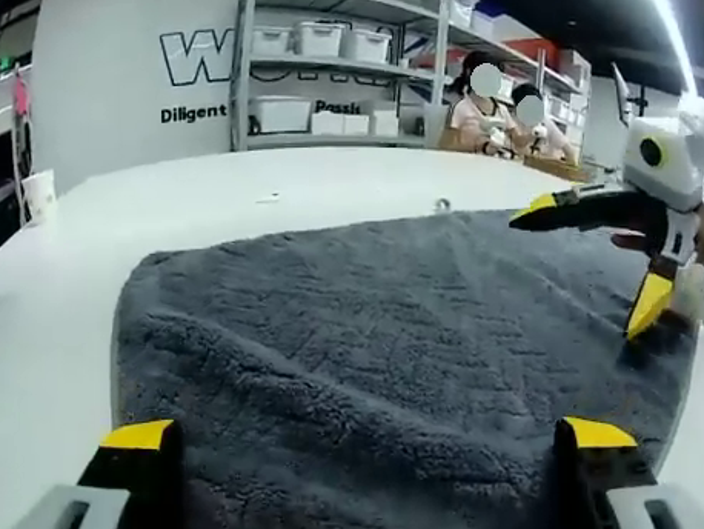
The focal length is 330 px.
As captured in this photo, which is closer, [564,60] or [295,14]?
[295,14]

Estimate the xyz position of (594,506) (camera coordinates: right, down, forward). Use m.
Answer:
(0.056, 0.056, 0.043)

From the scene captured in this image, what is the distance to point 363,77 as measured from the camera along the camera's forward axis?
263.8cm

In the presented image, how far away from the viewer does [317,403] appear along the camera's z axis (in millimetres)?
130

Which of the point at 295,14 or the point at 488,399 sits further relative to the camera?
the point at 295,14

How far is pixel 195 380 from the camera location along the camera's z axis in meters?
0.134

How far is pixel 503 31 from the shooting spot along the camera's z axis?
3.167m

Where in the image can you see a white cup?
[37,196]

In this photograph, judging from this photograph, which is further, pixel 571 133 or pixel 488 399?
pixel 571 133

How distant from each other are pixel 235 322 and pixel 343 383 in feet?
0.245

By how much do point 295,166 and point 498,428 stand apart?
637mm

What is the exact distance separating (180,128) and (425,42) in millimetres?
2447

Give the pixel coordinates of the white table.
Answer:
[34, 329]

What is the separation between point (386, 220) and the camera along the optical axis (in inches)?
13.76

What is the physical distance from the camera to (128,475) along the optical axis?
0.060 meters

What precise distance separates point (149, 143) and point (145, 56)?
727 millimetres

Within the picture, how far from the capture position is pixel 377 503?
89 mm

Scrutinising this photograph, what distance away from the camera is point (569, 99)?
3.776m

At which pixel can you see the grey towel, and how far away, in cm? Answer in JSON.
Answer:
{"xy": [388, 391], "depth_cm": 13.9}

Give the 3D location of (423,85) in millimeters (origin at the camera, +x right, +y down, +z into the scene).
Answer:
(693, -1802, 2848)
